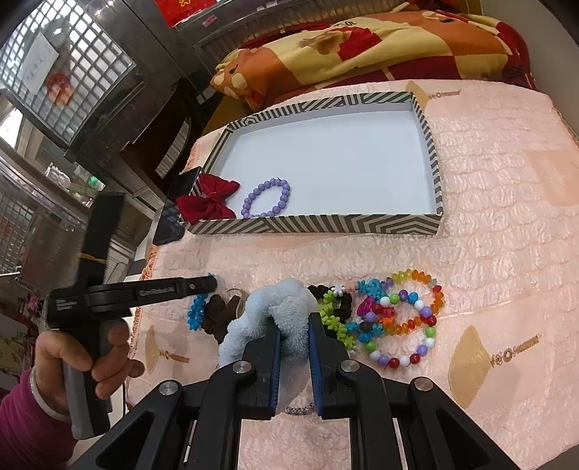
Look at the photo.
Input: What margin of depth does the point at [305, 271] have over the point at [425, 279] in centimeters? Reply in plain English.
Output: Around 5.5 cm deeper.
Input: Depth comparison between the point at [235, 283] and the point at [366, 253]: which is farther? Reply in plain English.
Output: The point at [235, 283] is farther.
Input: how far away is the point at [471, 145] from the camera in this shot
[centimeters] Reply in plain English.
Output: Estimated at 23.6 cm.
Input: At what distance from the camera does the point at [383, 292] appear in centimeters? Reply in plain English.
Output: About 19.7 cm.
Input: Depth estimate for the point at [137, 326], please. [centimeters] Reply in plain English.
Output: Its depth is about 30.1 cm.
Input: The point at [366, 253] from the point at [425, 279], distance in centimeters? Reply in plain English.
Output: Around 6.5 cm, point to point.
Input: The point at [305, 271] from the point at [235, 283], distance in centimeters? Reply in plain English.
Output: The distance is about 8.7 cm.
